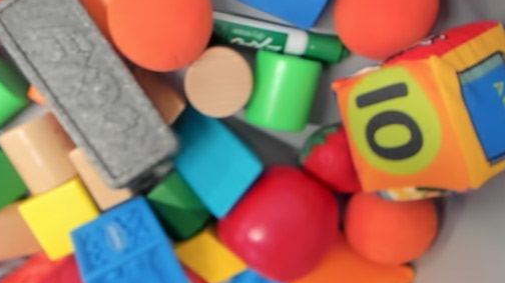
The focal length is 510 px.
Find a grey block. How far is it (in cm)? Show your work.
Location: (41, 23)
Edge pixels: (51, 104), (118, 56)
Size in the image = √((118 - 51)² + (104 - 56)²) = 82 px
True size ≈ 4.9 cm
Distance from the camera = focal length · true size / size in the image = 510 · 4.9 / 82 = 30.5 cm
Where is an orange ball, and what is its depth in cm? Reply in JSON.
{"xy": [159, 13], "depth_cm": 27.7}
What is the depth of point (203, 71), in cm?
31.3
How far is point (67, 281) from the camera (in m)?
0.354
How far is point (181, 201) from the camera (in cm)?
35.2
